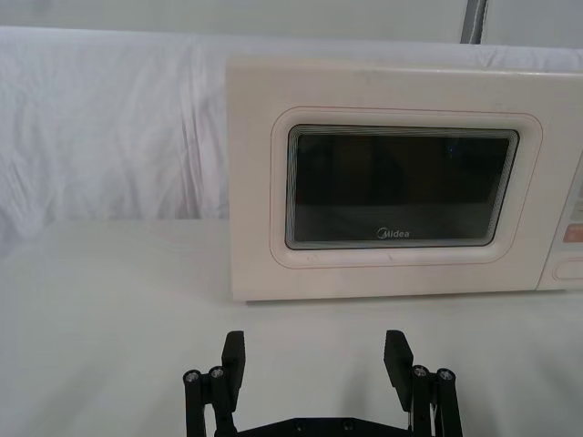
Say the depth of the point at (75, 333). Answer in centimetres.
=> 35.3 centimetres
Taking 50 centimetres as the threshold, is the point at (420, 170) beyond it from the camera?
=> Nope
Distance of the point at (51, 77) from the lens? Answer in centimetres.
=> 58.9 centimetres
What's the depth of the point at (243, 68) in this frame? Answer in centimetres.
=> 28.9 centimetres
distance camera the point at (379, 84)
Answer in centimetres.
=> 30.7 centimetres
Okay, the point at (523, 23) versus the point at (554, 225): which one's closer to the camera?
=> The point at (554, 225)
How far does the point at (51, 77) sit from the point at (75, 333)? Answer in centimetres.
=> 45.8 centimetres
